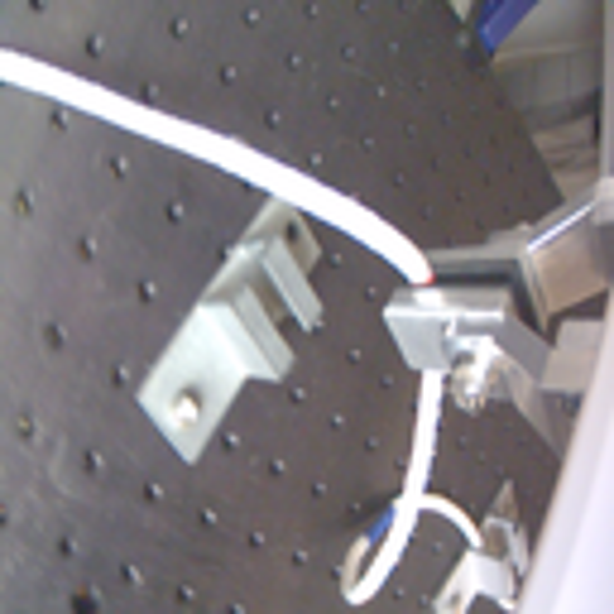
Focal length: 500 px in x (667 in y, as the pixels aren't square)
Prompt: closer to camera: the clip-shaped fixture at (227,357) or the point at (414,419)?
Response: clip-shaped fixture at (227,357)

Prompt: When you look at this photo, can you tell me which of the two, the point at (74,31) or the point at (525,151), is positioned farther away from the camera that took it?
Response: point at (525,151)

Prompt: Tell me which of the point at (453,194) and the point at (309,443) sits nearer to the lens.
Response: point at (309,443)

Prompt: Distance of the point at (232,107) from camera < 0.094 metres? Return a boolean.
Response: False

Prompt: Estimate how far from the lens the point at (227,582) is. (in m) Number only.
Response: 0.195

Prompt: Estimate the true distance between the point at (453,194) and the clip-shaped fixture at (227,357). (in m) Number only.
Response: 0.165

